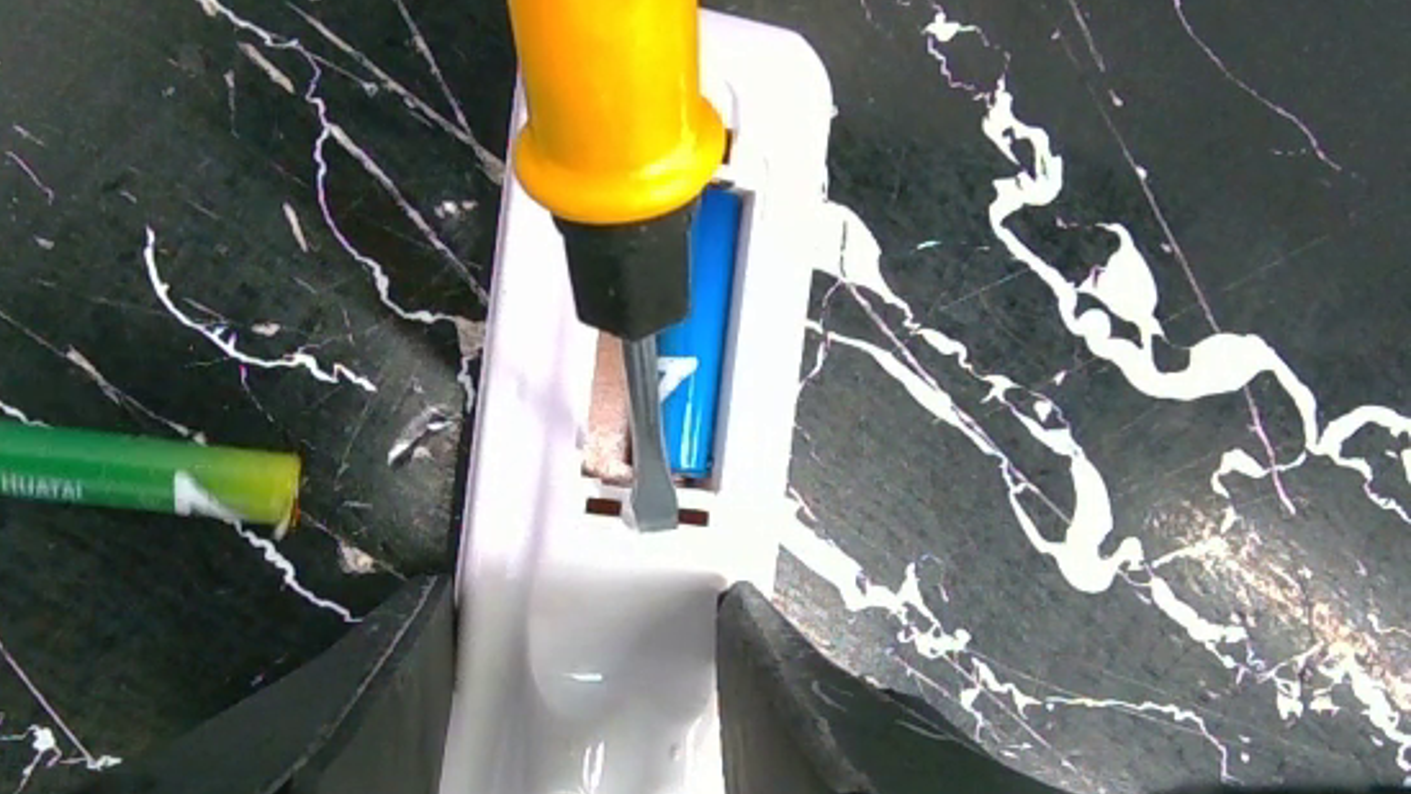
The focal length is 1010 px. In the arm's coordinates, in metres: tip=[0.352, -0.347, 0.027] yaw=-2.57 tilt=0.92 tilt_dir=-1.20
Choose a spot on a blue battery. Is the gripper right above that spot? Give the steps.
Blue battery: at (713, 343)
Spot straight below the gripper: (579, 606)
Gap right in the picture ≈ 0.018 m
Gap up in the picture ≈ 0.039 m
Picture right, in the arm's axes = (cos(yaw), sin(yaw)) = (cos(-2.57), sin(-2.57)) = (-0.841, -0.541)
Picture up, in the arm's axes = (-sin(yaw), cos(yaw)) = (0.541, -0.841)
Move = gap right × picture right + gap up × picture up = 0.018 × (-0.841, -0.541) + 0.039 × (0.541, -0.841) = (0.006, -0.043) m
Goal = tip + move = (0.352, -0.347) + (0.006, -0.043) = (0.358, -0.390) m
Distance to move = √(0.006² + (-0.043)²) = 0.043 m
Lined up (within 0.02 m)? 0.043 ≥ 0.02, so no
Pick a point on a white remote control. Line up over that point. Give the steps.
White remote control: at (628, 494)
Spot straight below the gripper: (579, 606)
Gap right in the picture ≈ 0.006 m
Gap up in the picture ≈ 0.016 m
Picture right, in the arm's axes = (cos(yaw), sin(yaw)) = (cos(-2.57), sin(-2.57)) = (-0.841, -0.541)
Picture up, in the arm's axes = (-sin(yaw), cos(yaw)) = (0.541, -0.841)
Move = gap right × picture right + gap up × picture up = 0.006 × (-0.841, -0.541) + 0.016 × (0.541, -0.841) = (0.004, -0.017) m
Goal = tip + move = (0.352, -0.347) + (0.004, -0.017) = (0.356, -0.364) m
Distance to move = √(0.004² + (-0.017)²) = 0.017 m
Lined up to begin with (within 0.02 m)? 0.017 < 0.02, so yes
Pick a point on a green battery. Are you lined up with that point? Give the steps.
Green battery: at (137, 476)
Spot straight below the gripper: (579, 606)
Gap right in the picture ≈ -0.063 m
Gap up in the picture ≈ 0.018 m
Picture right, in the arm's axes = (cos(yaw), sin(yaw)) = (cos(-2.57), sin(-2.57)) = (-0.841, -0.541)
Picture up, in the arm's axes = (-sin(yaw), cos(yaw)) = (0.541, -0.841)
Move = gap right × picture right + gap up × picture up = -0.063 × (-0.841, -0.541) + 0.018 × (0.541, -0.841) = (0.063, 0.019) m
Goal = tip + move = (0.352, -0.347) + (0.063, 0.019) = (0.415, -0.328) m
Distance to move = √(0.063² + 0.019²) = 0.066 m
Lined up (within 0.02 m)? 0.066 ≥ 0.02, so no
